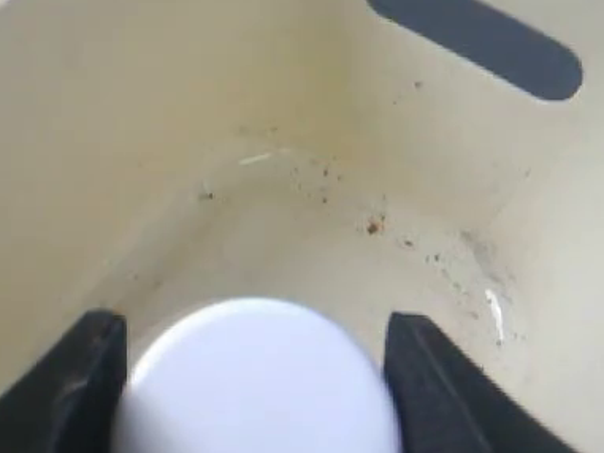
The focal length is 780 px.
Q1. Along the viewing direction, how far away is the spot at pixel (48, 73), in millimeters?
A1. It's 200 mm away.

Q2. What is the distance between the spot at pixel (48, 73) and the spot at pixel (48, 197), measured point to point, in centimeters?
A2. My estimate is 4.8 cm.

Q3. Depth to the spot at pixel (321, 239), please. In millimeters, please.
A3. Its depth is about 309 mm.

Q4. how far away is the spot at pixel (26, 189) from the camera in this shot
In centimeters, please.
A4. I'd say 22.1 cm.

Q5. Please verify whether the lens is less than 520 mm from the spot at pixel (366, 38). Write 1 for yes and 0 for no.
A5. 1

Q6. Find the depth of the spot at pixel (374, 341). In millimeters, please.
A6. Roughly 290 mm.

